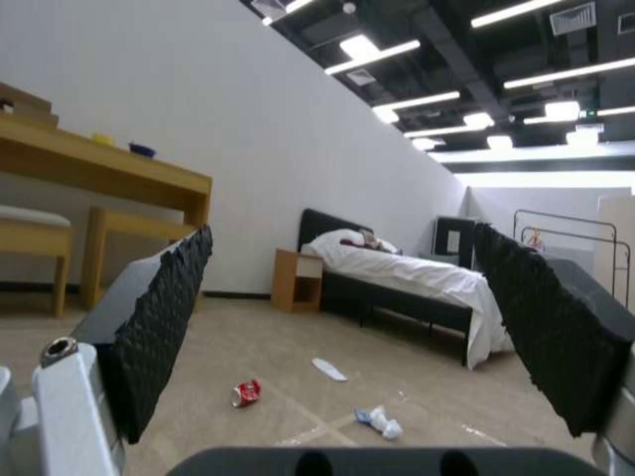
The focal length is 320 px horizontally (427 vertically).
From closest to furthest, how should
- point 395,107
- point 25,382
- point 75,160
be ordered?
point 25,382
point 75,160
point 395,107

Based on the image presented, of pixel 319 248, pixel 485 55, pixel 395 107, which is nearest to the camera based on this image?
pixel 319 248

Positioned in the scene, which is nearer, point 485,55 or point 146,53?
point 146,53

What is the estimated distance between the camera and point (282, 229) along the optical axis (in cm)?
341.0

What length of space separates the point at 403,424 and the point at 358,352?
0.827 m

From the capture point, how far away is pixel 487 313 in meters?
2.292

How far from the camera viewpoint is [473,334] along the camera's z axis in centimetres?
221.7

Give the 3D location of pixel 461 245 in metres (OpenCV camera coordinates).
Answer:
(2.365, 0.109, 5.332)

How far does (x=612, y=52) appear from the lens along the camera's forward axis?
5.083 meters

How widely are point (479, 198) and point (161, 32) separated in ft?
18.512

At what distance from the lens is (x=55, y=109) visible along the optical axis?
2.100 metres

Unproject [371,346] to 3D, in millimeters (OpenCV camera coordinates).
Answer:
(384, 595, 2330)

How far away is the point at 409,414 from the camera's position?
4.575 feet

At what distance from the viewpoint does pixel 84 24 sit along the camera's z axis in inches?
85.77

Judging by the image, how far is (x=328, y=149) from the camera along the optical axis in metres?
3.833

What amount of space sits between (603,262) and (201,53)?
5933 millimetres

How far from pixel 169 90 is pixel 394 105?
19.311ft

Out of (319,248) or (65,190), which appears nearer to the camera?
(65,190)

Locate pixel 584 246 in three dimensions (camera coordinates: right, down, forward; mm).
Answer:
(4306, 126, 5204)

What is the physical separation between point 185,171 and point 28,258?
1029 millimetres

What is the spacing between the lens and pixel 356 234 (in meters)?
3.593

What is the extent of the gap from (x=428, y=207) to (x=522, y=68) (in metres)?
2.658

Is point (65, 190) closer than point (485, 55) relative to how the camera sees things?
Yes
